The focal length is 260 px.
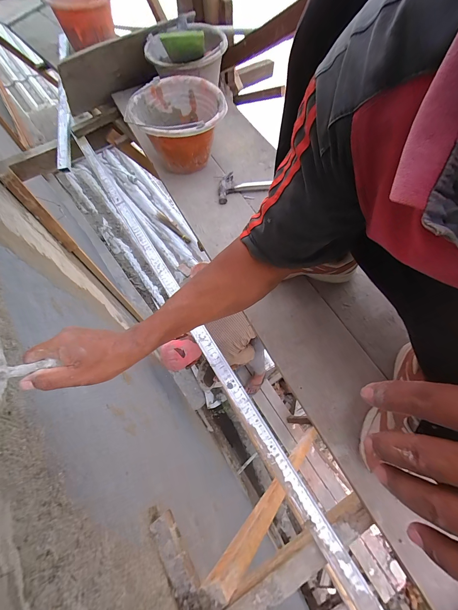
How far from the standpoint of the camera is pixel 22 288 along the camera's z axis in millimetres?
622

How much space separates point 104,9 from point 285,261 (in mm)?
1753

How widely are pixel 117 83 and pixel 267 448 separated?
1.447 meters

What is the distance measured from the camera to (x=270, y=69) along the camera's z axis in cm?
135.5

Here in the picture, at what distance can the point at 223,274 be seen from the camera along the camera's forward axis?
0.367 metres

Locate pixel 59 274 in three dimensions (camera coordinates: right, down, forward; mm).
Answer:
(-629, -114, 962)

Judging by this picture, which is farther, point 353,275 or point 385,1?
point 353,275

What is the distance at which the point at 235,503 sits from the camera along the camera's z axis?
217.1 centimetres

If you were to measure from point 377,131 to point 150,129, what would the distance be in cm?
64.2

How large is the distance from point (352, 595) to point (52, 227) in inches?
59.85

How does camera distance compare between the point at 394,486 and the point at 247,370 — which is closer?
the point at 394,486

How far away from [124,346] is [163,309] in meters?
0.072

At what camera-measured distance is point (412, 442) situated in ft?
0.489

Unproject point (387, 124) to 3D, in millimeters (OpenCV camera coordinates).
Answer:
(108, -122, 176)

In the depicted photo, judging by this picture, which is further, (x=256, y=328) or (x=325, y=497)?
(x=325, y=497)

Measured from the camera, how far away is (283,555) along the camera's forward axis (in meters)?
0.477

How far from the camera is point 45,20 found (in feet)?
5.271

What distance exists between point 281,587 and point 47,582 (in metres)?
0.376

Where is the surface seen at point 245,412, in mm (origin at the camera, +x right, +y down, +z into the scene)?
(35, 228, 548)

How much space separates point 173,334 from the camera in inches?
14.69

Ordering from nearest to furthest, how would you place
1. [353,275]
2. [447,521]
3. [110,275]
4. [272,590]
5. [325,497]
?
[447,521]
[272,590]
[353,275]
[325,497]
[110,275]

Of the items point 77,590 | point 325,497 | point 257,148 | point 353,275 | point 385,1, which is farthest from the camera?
point 325,497

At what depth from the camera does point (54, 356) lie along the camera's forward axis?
0.316 metres
